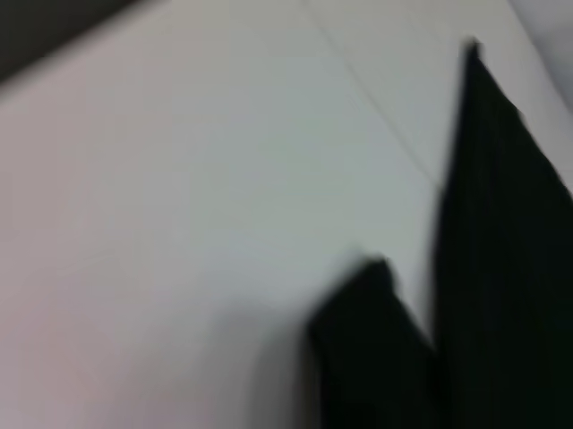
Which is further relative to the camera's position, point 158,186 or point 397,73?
point 397,73

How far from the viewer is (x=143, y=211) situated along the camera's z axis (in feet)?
0.664

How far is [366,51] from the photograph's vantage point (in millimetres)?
403

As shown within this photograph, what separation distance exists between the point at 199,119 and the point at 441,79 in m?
0.324

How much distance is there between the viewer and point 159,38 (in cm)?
24.4

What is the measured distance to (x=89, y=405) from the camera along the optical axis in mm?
163

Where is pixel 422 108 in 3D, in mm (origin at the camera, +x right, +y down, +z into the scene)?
(114, -88, 439)

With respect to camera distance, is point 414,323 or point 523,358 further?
point 523,358

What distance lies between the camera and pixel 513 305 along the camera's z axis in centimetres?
41.6

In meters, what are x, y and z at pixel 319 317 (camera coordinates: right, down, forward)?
(0.018, 0.047, 0.254)

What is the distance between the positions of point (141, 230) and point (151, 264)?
0.043ft

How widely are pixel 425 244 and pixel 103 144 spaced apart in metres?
0.232

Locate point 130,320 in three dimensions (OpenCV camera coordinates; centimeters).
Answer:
(-5.0, 3.4, 18.3)

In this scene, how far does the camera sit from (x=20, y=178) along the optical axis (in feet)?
0.566

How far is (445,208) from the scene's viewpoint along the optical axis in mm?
404

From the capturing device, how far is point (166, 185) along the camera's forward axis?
215 millimetres

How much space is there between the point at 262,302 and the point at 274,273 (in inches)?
0.67

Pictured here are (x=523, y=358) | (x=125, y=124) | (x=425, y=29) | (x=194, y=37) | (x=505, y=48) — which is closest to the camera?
(x=125, y=124)

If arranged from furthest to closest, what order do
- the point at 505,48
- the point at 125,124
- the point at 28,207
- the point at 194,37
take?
1. the point at 505,48
2. the point at 194,37
3. the point at 125,124
4. the point at 28,207

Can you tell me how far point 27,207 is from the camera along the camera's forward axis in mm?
171

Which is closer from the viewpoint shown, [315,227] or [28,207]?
[28,207]

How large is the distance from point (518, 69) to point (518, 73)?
0.050ft

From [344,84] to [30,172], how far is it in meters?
0.231
